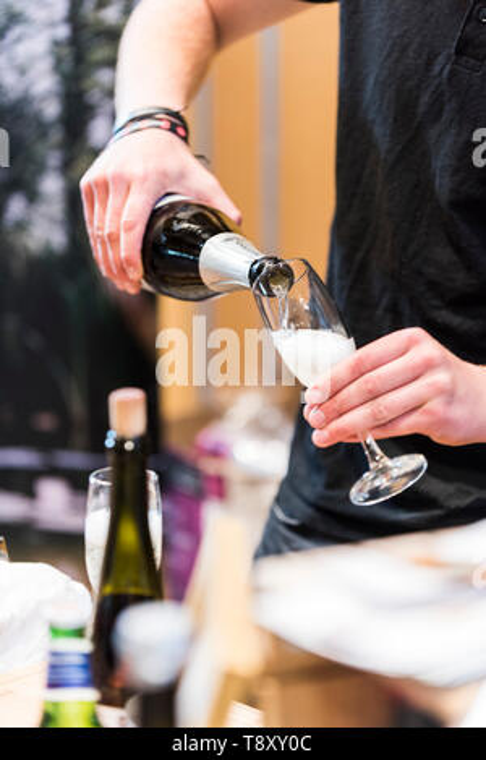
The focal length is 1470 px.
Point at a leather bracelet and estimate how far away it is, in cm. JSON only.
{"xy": [151, 127], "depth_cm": 149.8}
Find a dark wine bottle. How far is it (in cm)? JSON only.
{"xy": [125, 538], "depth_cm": 125.8}
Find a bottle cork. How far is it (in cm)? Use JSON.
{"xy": [128, 412], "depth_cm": 113.9}
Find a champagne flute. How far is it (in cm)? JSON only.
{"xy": [315, 360], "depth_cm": 128.5}
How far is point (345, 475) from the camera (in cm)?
163.5
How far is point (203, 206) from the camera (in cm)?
146.2
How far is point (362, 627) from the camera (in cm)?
153.2
